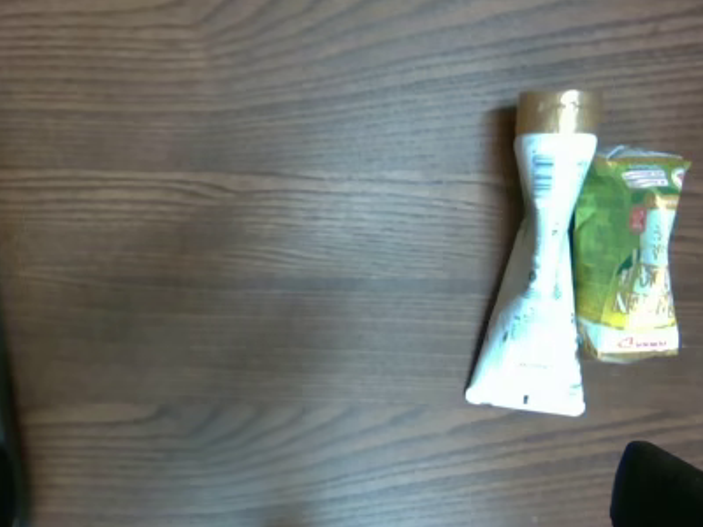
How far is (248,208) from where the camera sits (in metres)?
0.39

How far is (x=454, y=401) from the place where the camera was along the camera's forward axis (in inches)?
16.11

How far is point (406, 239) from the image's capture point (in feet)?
1.31

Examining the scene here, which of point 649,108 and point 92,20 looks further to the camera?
point 649,108

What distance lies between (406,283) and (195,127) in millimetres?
180

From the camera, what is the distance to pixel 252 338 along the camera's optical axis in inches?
15.53

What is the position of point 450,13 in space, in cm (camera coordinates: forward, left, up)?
(39.2, -6.6, 16.9)

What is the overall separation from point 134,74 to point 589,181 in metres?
0.31

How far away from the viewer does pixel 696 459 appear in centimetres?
42.7

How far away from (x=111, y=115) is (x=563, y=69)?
0.31m

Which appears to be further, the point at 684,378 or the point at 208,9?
the point at 684,378

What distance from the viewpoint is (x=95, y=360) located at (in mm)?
386

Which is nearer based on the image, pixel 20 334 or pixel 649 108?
pixel 20 334

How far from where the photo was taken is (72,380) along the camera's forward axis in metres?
0.39

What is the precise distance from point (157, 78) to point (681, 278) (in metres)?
0.39

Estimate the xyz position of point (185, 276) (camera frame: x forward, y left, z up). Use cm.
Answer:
(38.8, 11.5, -0.9)

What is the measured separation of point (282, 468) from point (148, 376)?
115mm

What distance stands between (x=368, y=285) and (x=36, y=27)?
28.6cm

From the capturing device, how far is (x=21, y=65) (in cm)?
37.0

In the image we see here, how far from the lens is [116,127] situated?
1.239ft

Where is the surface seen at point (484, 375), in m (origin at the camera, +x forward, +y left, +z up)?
(0.395, -0.089, -0.076)
